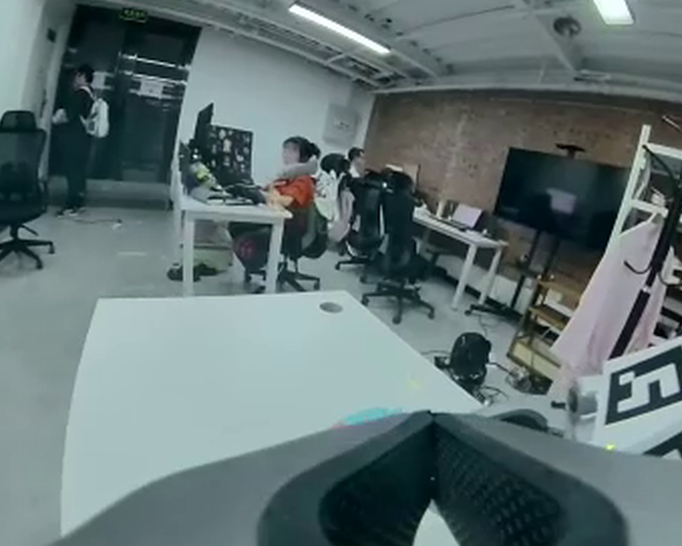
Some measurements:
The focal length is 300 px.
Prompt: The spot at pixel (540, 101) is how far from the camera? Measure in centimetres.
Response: 258.9 cm.

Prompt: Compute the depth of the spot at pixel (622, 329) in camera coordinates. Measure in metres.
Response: 0.904 m.

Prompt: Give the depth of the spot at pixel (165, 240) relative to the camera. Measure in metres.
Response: 3.304 m.

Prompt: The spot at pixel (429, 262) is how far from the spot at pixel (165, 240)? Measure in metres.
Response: 2.807 m.

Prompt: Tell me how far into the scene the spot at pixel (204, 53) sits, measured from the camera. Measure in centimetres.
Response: 384.7 cm.

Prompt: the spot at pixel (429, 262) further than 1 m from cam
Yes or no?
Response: Yes.

